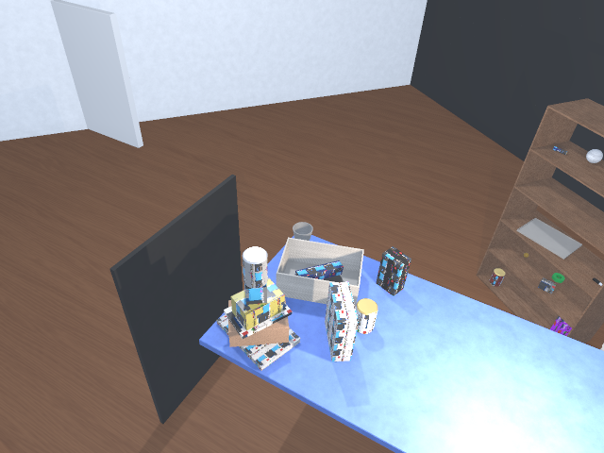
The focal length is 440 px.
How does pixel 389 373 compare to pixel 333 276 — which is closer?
pixel 389 373

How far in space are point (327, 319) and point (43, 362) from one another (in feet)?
6.004

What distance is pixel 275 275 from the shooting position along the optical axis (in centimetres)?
175.5

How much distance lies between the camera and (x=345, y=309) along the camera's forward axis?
4.501 feet

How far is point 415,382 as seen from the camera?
4.655ft

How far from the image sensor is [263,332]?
1.440m

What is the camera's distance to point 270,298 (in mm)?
1413

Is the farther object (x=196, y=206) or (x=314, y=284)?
(x=196, y=206)

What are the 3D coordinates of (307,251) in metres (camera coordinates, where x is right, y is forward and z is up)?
(0.021, 1.770, -0.100)

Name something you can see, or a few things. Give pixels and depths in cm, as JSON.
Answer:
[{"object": "cup", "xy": [302, 230], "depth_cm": 191.3}, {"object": "box", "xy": [341, 321], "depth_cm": 133.5}, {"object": "can", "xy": [255, 267], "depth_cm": 128.5}]

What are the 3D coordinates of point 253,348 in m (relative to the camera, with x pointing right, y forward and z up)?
(-0.160, 1.467, -0.403)

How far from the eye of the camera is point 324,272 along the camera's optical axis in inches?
66.10

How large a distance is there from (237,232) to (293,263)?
506mm

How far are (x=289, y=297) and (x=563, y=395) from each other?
0.953 m

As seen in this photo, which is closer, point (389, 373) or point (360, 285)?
point (389, 373)

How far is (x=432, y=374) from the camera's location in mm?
1445

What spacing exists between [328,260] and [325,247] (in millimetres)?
65

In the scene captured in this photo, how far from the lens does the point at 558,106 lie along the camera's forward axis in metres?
2.309
